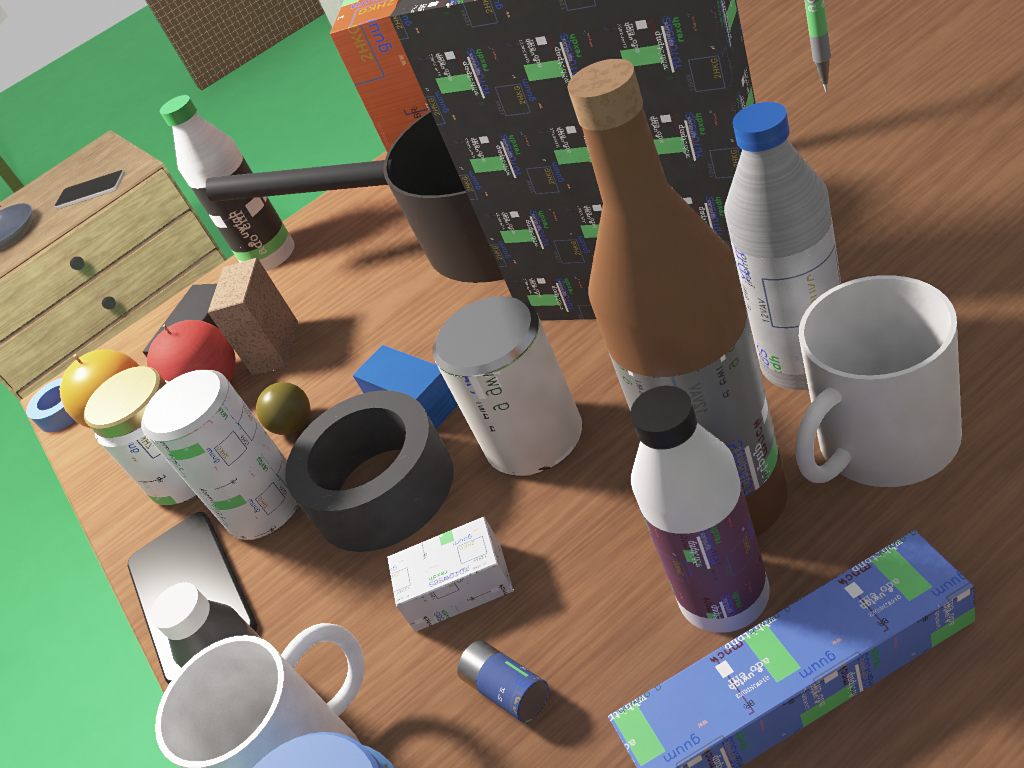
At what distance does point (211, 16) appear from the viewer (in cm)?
366.9

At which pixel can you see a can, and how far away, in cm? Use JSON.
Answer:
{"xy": [221, 453], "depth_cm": 69.1}

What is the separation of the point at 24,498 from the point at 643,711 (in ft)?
7.18

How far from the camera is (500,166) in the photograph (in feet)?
2.34

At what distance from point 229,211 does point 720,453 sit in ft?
2.07

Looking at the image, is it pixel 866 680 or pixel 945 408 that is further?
pixel 945 408

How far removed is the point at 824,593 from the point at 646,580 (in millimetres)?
118

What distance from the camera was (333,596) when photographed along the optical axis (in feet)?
2.26

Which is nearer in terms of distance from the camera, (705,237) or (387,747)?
(705,237)

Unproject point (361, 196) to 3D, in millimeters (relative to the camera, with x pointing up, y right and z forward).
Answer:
(197, -158, 1062)

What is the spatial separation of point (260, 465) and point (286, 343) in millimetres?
207

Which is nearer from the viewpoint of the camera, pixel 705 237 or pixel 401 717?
pixel 705 237

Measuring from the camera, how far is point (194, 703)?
0.56 m

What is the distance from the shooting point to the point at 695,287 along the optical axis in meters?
0.49

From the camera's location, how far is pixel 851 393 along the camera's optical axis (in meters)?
0.56

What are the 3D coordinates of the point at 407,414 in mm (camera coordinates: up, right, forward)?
(-22, -75, 721)

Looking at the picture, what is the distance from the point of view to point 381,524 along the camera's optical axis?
0.69 m

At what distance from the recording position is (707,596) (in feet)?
1.81
